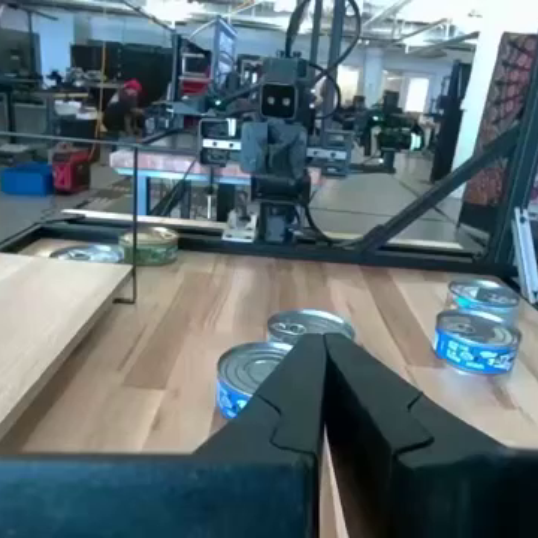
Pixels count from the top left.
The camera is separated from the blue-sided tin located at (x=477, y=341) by 47.6 cm.
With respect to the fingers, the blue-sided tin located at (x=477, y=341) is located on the right.
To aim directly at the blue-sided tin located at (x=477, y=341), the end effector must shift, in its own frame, down.
